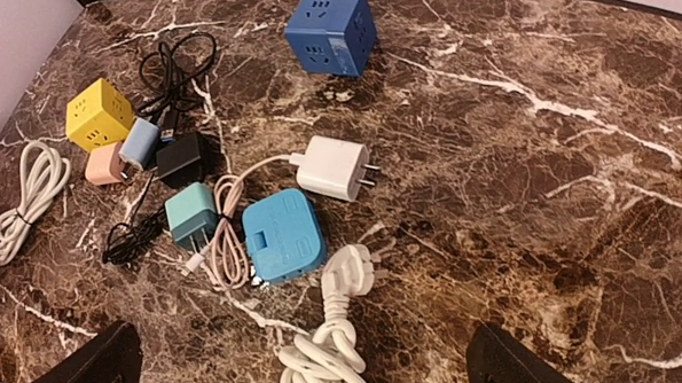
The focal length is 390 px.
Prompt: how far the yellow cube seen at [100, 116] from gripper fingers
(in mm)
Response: 378 millimetres.

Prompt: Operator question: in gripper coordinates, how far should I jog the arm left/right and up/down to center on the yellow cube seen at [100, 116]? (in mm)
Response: It's 223 millimetres left and 45 millimetres down.

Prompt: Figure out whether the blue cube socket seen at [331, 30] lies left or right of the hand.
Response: Should be right.

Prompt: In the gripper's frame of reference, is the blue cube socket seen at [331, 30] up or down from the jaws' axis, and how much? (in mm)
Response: It's 42 millimetres up in the gripper's frame.

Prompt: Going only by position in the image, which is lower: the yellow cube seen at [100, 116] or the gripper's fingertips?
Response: In the image, the gripper's fingertips appear lower than the yellow cube seen at [100, 116].

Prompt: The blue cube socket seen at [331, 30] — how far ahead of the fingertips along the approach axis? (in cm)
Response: 26.4 centimetres.

